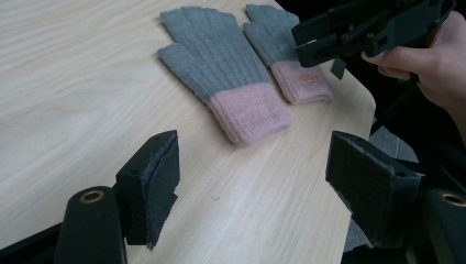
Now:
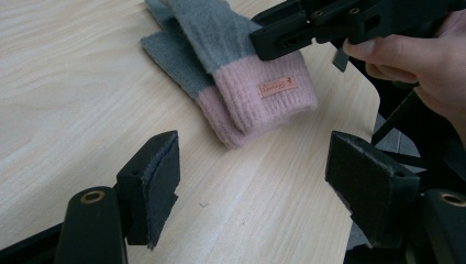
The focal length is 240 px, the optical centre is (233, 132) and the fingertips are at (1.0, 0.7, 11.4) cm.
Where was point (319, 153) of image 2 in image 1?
[319, 153]
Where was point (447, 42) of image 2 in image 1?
[438, 50]
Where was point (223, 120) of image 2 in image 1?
[233, 121]
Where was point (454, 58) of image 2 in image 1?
[443, 62]
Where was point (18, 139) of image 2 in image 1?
[56, 137]
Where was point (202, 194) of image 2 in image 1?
[214, 188]
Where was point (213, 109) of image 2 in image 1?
[224, 112]
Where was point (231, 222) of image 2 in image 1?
[240, 214]
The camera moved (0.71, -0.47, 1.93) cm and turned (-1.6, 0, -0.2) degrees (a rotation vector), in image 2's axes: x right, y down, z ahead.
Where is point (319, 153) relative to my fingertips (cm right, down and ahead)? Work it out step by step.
In image 1: (319, 153)
Lens distortion: small
Corrected for the turn = (319, 153) rotated by (1.6, 0, 0.2) degrees = (319, 147)
Parallax in y = 147 - 153 = -6 px, too small to triangulate
Depth ≈ 23.9 cm
Right of the camera = (x - centre x) * depth / focal length = (319 - 233) * 23.9 / 240 = 8.6 cm
Down from the camera = (y - centre y) * depth / focal length = (153 - 132) * 23.9 / 240 = 2.1 cm
From the fingertips = (right, down, depth) - fingertips = (8.6, 2.1, 23.9) - (1.0, 0.7, 11.4) = (7.6, 1.4, 12.5) cm
Between the fingers? no
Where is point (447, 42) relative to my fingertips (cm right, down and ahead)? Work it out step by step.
In image 1: (438, 50)
Lens distortion: small
Corrected for the turn = (438, 50) rotated by (1.6, 0, 0.2) degrees = (440, 43)
Parallax in x = 440 - 447 = -7 px, too small to triangulate
Depth ≈ 15.1 cm
Right of the camera ≈ 13.7 cm
Down from the camera ≈ -5.7 cm
From the fingertips = (right, down, depth) - fingertips = (13.7, -5.7, 15.1) - (1.0, 0.7, 11.4) = (12.7, -6.4, 3.7) cm
Between the fingers? no
